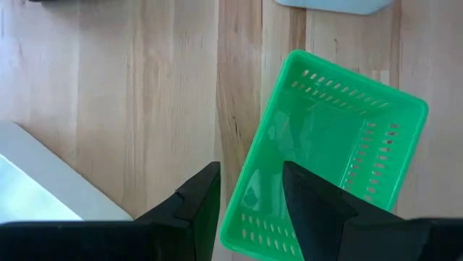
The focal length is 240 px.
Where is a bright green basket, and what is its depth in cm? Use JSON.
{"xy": [341, 126], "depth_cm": 22.8}
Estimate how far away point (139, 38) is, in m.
0.225
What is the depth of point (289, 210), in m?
0.097
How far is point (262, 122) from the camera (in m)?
0.167
